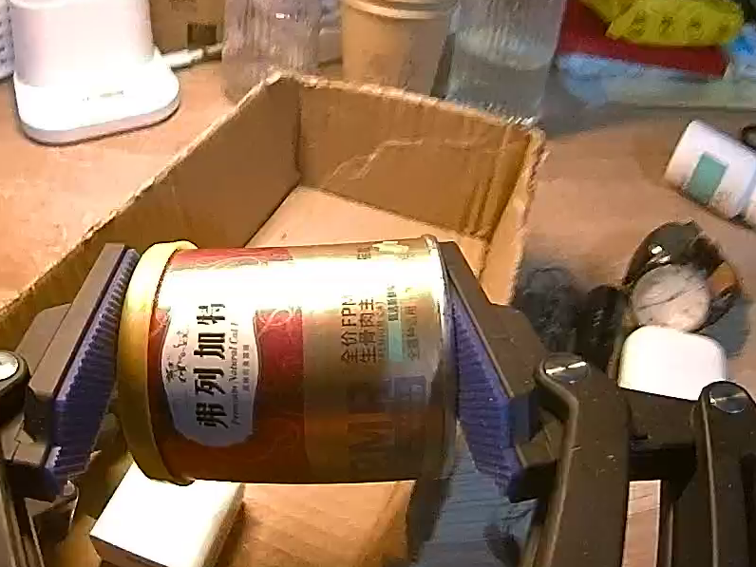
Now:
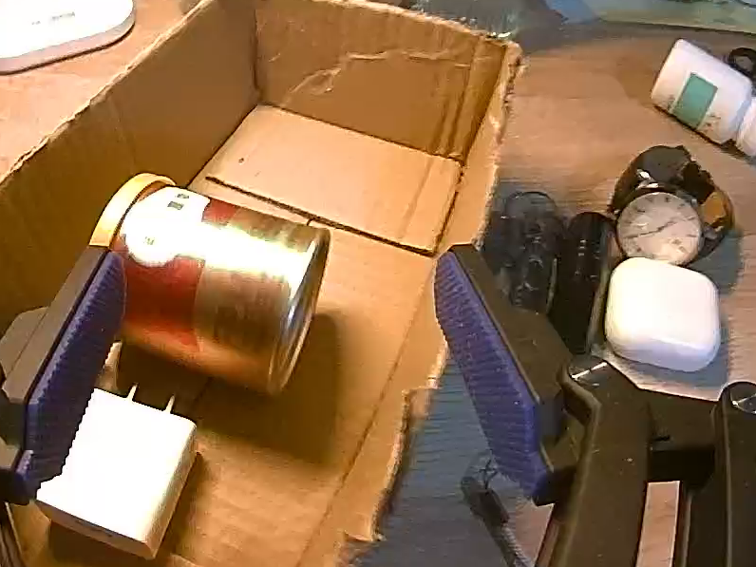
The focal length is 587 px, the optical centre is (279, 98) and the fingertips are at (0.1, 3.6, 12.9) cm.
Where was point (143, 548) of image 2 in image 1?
out of view
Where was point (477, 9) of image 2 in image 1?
[503, 96]
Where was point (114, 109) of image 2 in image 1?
[173, 188]
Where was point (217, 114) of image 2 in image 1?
[261, 193]
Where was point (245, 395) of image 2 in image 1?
[284, 448]
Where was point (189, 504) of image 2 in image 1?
[235, 548]
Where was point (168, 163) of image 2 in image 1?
[214, 237]
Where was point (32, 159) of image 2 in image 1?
[101, 230]
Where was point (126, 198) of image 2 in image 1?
[159, 259]
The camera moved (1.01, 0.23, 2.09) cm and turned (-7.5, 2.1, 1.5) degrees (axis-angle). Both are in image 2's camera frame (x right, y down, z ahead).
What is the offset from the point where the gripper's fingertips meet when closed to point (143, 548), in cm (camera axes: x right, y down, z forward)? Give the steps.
Same point in image 1: out of view, so can't triangulate
Estimated depth ≈ 11.7 cm
Right of the camera ≈ -3.6 cm
Down from the camera ≈ 11.8 cm
Offset = (right, down, depth) - fingertips = (-3.6, 11.8, 11.7) - (0.1, 3.6, 12.9) = (-3.7, 8.2, -1.2) cm
If I closed now, would that point be between the fingertips? no
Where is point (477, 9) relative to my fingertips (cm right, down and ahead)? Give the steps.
Same point in image 1: (503, 96)
Lens distortion: small
Without the rotation = (503, 96) rotated by (7.5, -2.1, -1.5) degrees = (480, 14)
Shift in y = 14 - 9 = 5 px, too small to triangulate
Estimated depth ≈ 31.9 cm
Right of the camera ≈ 11.3 cm
Down from the camera ≈ -5.1 cm
Offset = (right, down, depth) - fingertips = (11.3, -5.1, 31.9) - (0.1, 3.6, 12.9) = (11.2, -8.7, 19.0) cm
If I closed now, would that point be between the fingertips? no
